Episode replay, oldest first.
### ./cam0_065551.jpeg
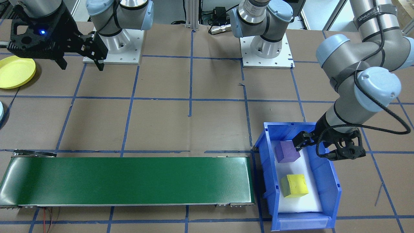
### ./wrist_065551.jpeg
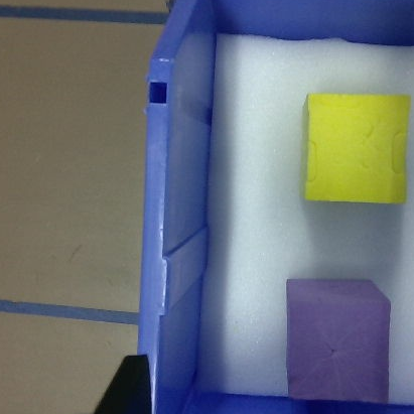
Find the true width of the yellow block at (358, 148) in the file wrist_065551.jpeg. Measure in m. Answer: Close to 0.058 m.
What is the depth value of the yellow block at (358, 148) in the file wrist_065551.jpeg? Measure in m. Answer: I'd say 0.269 m.
